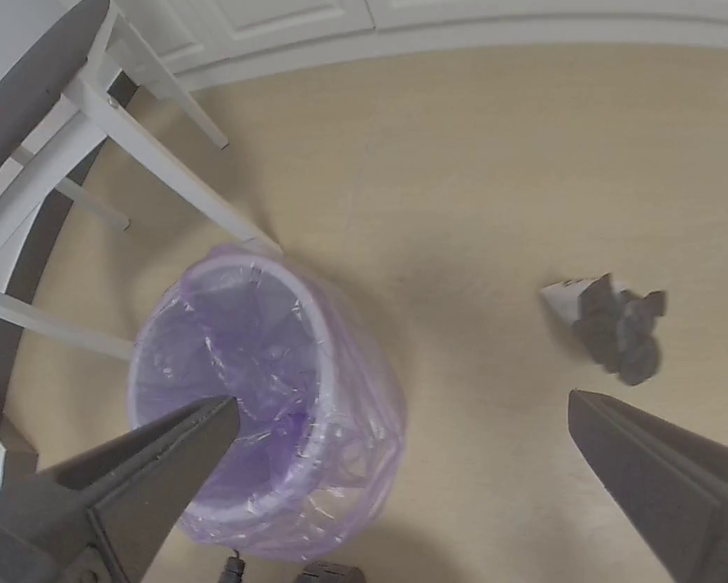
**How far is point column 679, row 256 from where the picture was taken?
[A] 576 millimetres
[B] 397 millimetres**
[B] 397 millimetres

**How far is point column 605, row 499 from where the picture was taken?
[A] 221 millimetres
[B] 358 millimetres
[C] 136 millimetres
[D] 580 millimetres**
[B] 358 millimetres

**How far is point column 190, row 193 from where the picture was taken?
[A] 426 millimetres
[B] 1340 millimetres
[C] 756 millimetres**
[A] 426 millimetres

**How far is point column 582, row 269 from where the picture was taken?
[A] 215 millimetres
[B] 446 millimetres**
[B] 446 millimetres

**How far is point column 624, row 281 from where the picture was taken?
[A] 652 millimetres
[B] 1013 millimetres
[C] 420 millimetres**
[C] 420 millimetres

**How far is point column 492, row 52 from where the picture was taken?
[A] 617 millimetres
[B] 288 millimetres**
[A] 617 millimetres

